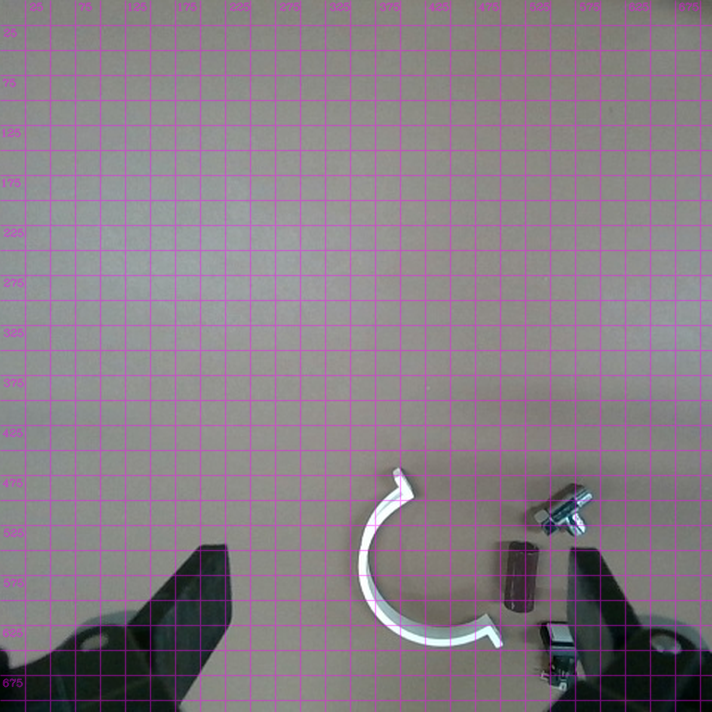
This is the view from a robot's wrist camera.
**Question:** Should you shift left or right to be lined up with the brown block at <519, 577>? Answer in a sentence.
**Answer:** With the gripper as reference, the brown block at <519, 577> sits to the right.

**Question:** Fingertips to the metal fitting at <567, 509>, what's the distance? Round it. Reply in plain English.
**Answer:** Distance from the fingertips to the metal fitting at <567, 509>: 0.42 m.

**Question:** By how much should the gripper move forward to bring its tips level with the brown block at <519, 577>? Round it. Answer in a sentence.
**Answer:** In the pointing direction, the distance still to close between the jaws and the brown block at <519, 577> is 0.37 m.

